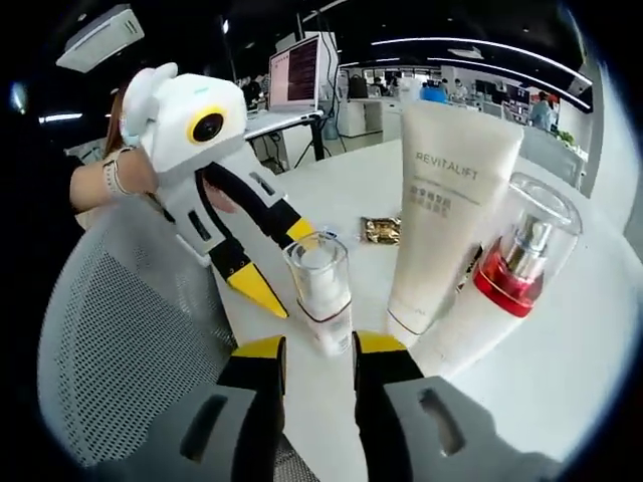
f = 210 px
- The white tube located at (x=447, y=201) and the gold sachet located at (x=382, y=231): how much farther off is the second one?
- 8.2 inches
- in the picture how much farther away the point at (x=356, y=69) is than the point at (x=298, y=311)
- 142.8 inches
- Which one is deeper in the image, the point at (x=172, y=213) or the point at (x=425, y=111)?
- the point at (x=172, y=213)
